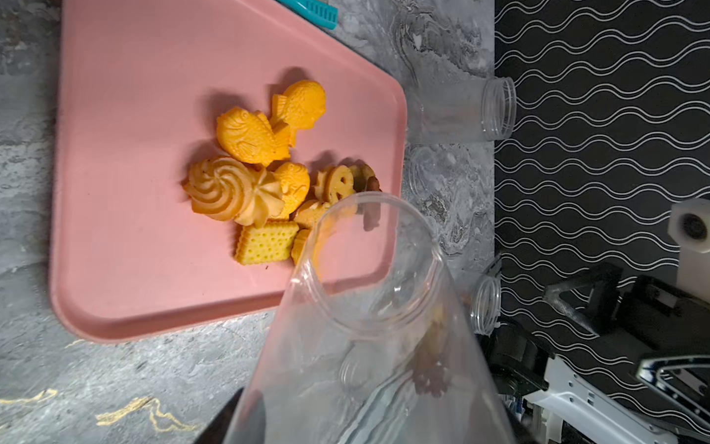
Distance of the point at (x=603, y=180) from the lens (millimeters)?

601 millimeters.

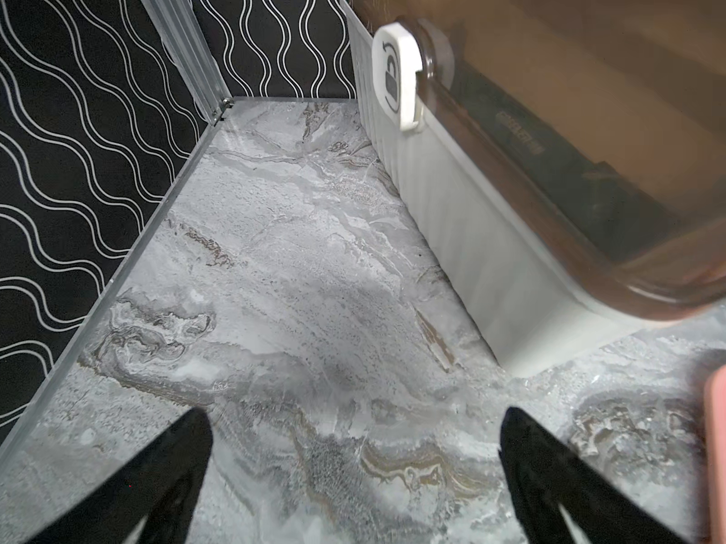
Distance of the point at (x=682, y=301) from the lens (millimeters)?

96 millimeters.

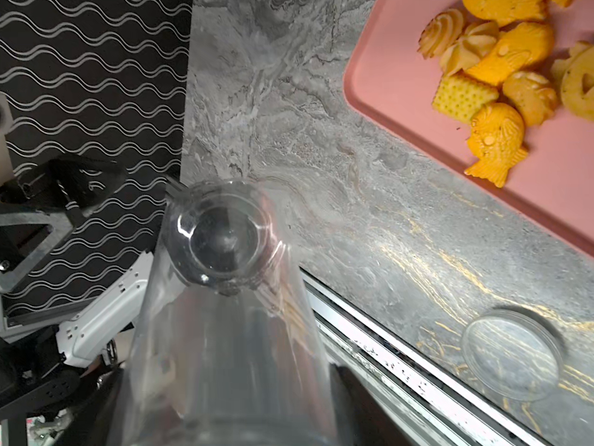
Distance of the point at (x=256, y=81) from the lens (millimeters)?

499 millimeters.

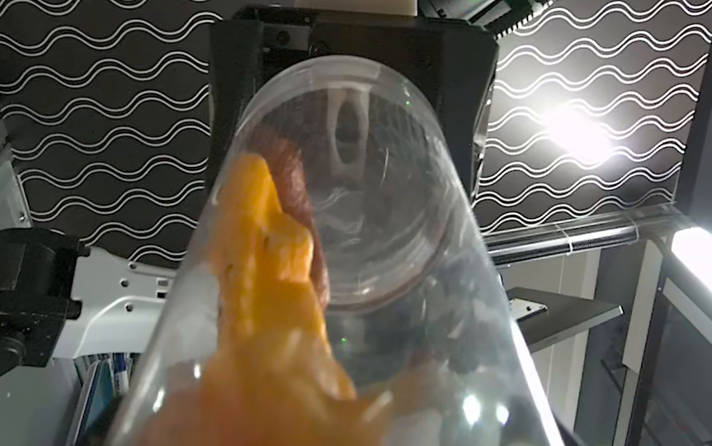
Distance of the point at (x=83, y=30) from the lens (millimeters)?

588 millimeters.

